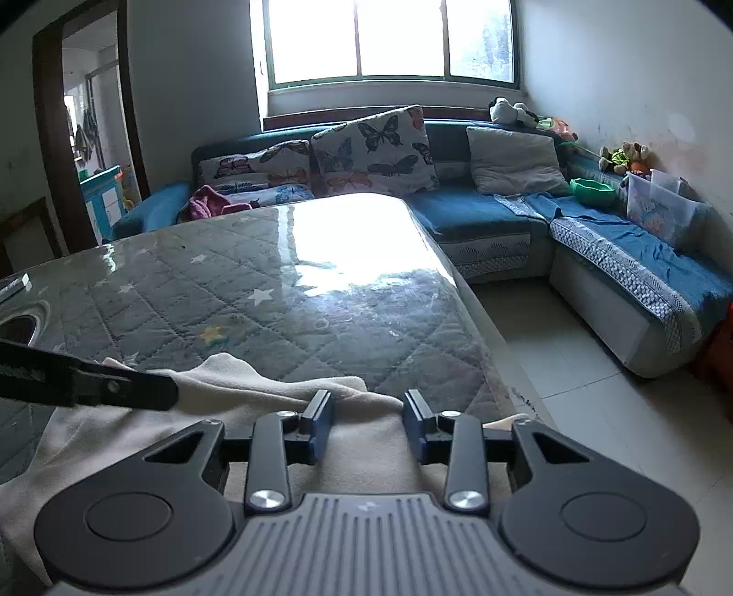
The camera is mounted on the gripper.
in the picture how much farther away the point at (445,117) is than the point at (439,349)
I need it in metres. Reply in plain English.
About 1.78 metres.
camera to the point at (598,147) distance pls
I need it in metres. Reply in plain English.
Roughly 1.62 metres from the viewpoint.
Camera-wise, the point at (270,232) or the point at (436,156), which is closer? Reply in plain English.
The point at (270,232) is the nearer one.
